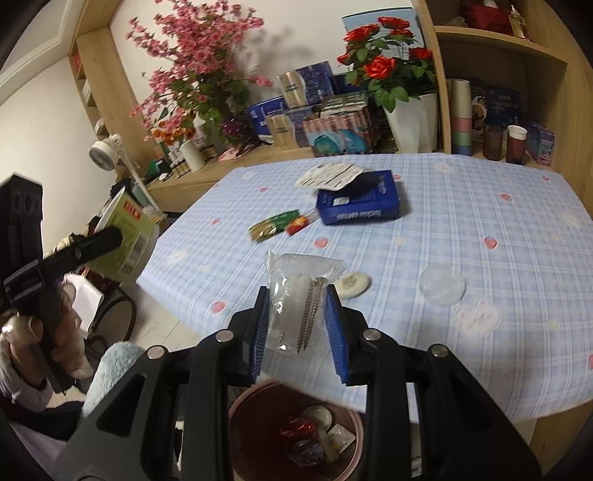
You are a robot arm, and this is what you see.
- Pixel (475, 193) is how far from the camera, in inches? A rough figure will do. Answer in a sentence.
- Looking through the camera, pixel (475, 193) is about 14 in away.
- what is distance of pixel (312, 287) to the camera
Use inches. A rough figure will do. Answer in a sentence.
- Pixel (312, 287) has a depth from the camera of 5 in.
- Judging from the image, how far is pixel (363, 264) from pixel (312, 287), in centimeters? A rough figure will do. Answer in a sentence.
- A string stretched from pixel (363, 264) to pixel (312, 287) would measure 23 cm.
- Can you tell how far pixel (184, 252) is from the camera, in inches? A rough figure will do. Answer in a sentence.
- The depth of pixel (184, 252) is 20 in.
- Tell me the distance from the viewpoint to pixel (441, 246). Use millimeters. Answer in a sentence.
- Pixel (441, 246) has a depth from the camera of 303 mm.
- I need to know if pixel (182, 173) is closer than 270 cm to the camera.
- yes
